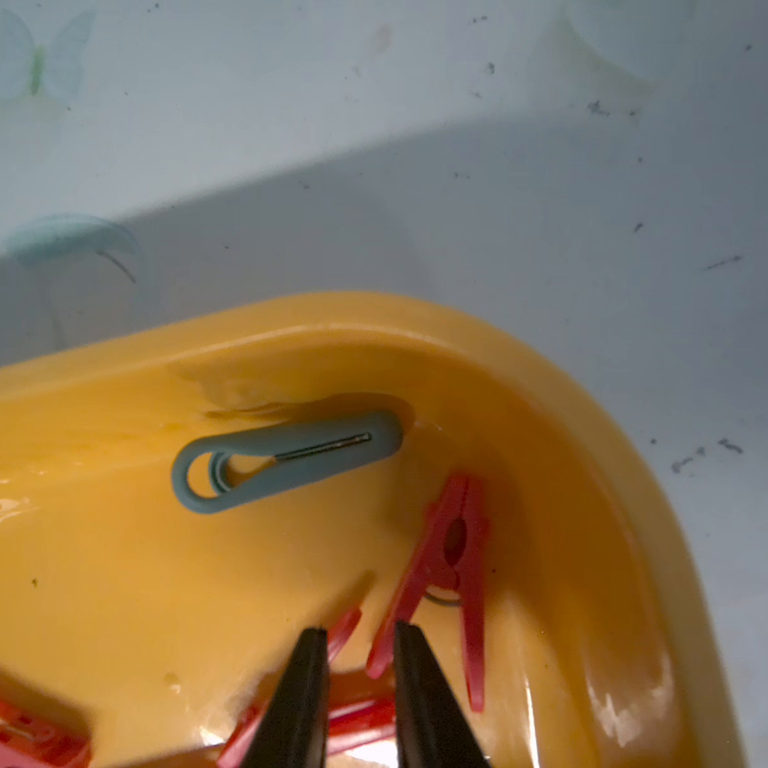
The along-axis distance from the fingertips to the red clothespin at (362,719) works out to 0.01 meters.
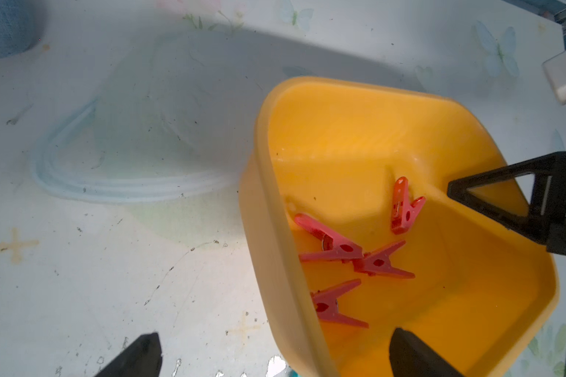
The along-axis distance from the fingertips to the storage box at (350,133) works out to 0.13 meters.
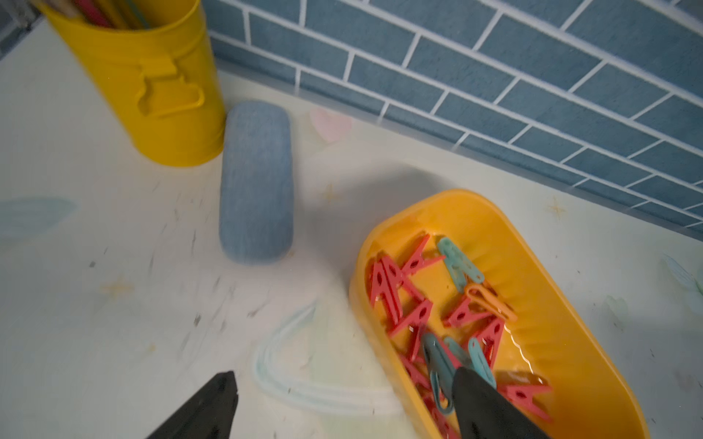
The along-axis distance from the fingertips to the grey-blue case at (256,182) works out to 0.15 meters.
